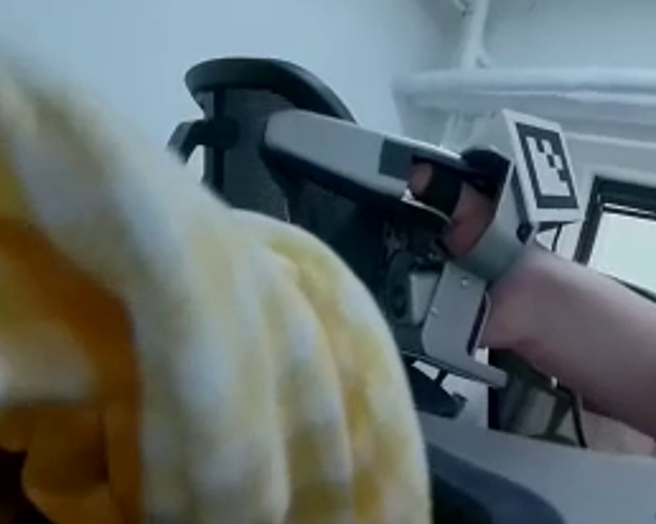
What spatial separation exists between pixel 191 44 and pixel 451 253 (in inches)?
66.15

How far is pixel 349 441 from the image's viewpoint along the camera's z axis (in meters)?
0.082

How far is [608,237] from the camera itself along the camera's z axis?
81.19 inches

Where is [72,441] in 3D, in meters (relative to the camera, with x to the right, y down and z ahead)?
(-0.056, 0.042, 0.072)

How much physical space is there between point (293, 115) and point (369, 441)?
150mm

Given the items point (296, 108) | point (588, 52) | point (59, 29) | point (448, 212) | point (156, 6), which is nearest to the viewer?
point (448, 212)

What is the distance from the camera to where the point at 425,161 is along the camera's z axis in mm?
187

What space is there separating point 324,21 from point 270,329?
2211mm

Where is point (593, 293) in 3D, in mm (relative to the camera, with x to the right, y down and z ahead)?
(148, 20, 197)

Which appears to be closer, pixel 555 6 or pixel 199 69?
pixel 199 69

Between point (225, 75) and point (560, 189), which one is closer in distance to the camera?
point (560, 189)

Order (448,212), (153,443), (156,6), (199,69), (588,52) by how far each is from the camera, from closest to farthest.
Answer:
(153,443) < (448,212) < (199,69) < (156,6) < (588,52)

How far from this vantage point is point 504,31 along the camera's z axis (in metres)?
2.196

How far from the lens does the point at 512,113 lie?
0.197 m

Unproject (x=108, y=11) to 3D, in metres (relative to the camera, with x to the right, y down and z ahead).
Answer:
(-0.845, -0.977, 1.157)

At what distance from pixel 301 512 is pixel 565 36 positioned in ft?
8.918

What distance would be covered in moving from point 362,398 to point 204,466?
0.036 meters

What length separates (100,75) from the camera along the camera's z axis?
1226 millimetres

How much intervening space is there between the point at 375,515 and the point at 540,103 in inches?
89.62

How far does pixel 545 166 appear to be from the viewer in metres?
0.201

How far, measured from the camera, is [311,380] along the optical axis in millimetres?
78

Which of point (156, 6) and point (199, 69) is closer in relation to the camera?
point (199, 69)

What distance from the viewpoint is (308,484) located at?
80 mm
